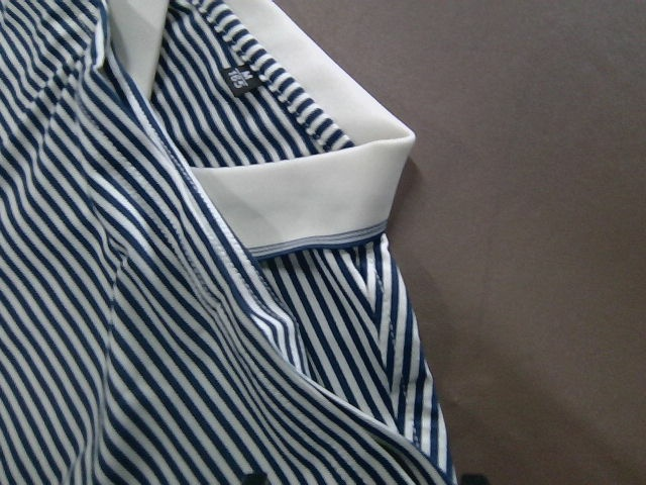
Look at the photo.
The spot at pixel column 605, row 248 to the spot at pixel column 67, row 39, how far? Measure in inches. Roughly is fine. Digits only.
10

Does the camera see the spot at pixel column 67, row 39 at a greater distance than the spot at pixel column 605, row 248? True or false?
true

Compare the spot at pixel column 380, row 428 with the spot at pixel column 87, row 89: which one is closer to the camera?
spot at pixel column 380, row 428

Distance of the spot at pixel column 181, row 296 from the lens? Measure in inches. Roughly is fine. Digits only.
7

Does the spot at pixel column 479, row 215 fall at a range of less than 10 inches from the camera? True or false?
true

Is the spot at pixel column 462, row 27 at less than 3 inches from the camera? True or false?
false

